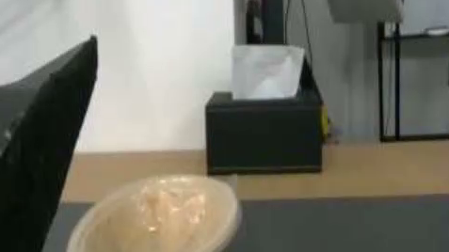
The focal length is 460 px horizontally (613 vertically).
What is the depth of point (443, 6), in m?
2.743
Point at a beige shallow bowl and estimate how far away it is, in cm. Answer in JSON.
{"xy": [141, 250], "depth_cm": 48.6}
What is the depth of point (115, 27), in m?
0.939
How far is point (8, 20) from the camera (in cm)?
95.5
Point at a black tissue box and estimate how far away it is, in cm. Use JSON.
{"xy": [254, 137], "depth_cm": 78.3}
